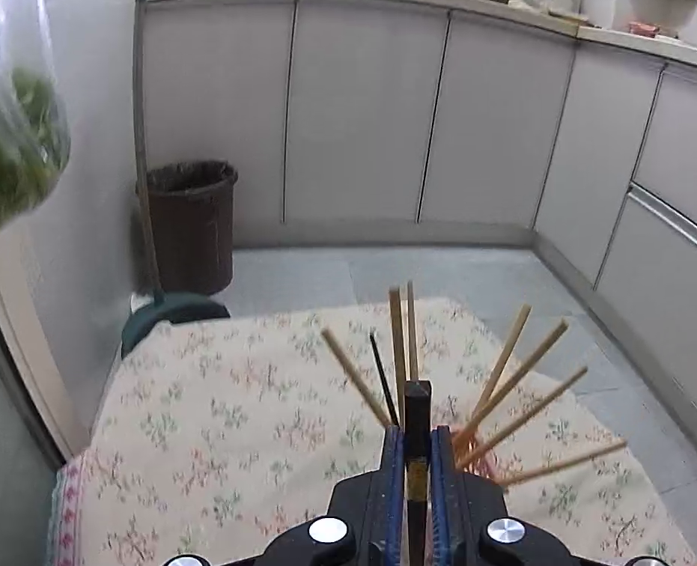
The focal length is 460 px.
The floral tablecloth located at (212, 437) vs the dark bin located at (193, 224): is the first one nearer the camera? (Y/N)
Y
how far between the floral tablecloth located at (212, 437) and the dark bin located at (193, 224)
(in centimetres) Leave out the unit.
67.8
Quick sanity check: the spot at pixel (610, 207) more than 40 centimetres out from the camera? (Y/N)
Y
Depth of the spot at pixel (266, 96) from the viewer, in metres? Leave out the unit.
1.146
